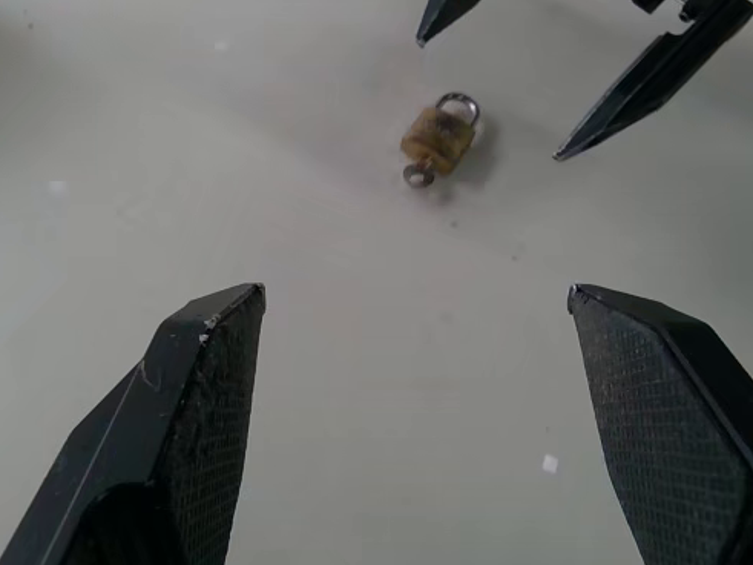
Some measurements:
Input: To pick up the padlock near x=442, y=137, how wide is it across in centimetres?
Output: About 2.4 cm
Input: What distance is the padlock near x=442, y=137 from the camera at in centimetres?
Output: About 23.7 cm
